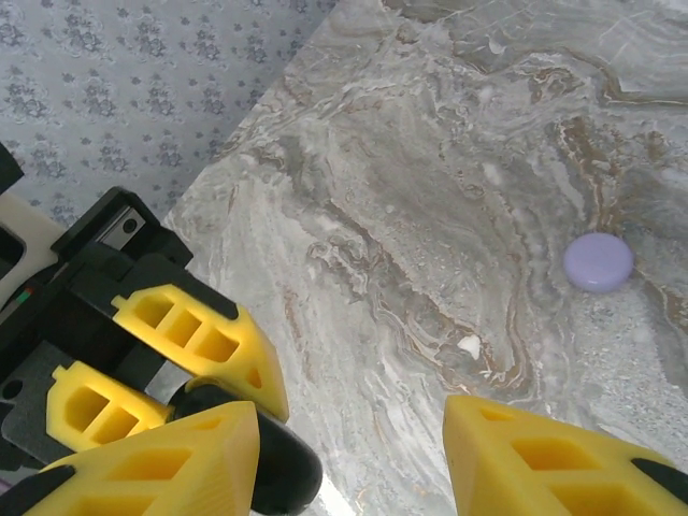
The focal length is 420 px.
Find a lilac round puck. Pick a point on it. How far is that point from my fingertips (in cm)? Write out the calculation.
Where the fingertips would meet: at (350, 417), depth ≈ 9.3 cm
Lilac round puck: at (598, 258), depth ≈ 33.2 cm
Ahead = object depth - fingertip depth = 33.2 - 9.3 = 23.9 cm
Right of the fingertips ≈ 20.0 cm
Down from the fingertips ≈ -3.5 cm
Straight-line distance = √(ahead² + right² + down²) = √(23.9² + 20.0² + (-3.5)²) = 31.4 cm
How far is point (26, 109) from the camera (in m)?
0.551
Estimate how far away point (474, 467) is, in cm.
7.3
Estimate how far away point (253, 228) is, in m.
0.573
